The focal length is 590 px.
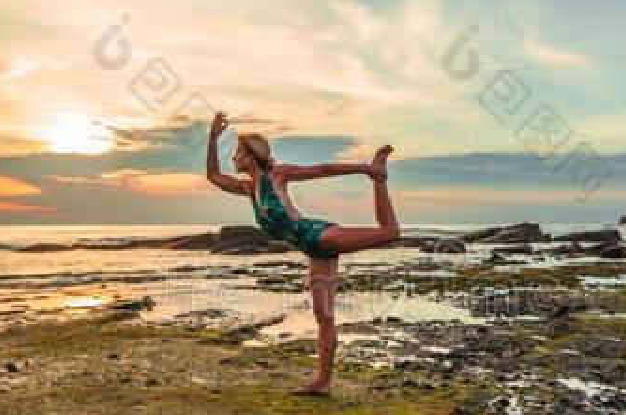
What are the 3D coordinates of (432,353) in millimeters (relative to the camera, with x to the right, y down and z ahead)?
(2215, 2717, 10614)

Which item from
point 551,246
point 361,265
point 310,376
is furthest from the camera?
point 551,246

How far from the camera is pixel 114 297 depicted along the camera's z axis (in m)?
21.6

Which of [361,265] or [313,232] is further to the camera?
[361,265]

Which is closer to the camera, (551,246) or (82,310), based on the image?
(82,310)

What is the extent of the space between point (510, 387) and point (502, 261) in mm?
33606

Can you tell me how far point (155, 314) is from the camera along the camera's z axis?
16753 millimetres

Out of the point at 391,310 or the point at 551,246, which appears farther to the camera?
the point at 551,246

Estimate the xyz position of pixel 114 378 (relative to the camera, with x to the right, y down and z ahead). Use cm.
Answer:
(-279, 242, 828)

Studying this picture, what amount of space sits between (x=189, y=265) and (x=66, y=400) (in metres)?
34.3

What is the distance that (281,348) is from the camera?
10.9 metres

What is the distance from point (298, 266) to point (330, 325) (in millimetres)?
30713

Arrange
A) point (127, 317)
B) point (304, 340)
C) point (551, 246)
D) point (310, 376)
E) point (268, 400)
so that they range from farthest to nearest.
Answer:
point (551, 246)
point (127, 317)
point (304, 340)
point (310, 376)
point (268, 400)

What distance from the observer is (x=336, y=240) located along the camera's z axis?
6863 mm

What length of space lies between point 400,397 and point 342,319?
8052 mm

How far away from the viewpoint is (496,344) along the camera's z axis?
1142 cm

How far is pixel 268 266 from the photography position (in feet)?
126

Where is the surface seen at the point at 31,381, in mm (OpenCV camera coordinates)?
(-3927, 2464, 8290)

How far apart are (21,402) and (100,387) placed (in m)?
0.95

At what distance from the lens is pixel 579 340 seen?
11621 mm

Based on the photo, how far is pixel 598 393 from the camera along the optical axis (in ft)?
25.9

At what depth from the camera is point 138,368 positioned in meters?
8.96

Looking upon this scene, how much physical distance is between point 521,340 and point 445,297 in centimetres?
904
